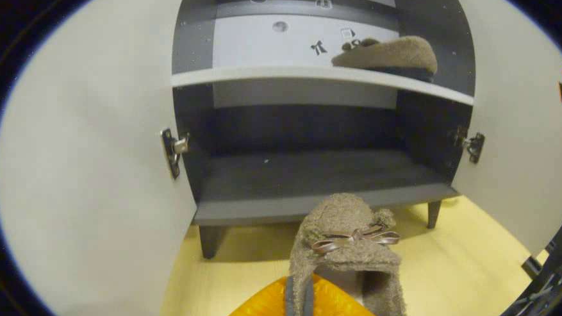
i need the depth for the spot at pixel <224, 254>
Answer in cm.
30.0 cm.
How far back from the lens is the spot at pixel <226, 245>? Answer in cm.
32.0 cm.
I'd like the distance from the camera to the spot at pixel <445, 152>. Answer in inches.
12.0 in.
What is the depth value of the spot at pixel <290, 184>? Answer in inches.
12.3 in.
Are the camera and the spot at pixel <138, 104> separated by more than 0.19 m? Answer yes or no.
No.
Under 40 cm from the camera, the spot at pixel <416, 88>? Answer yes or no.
Yes.
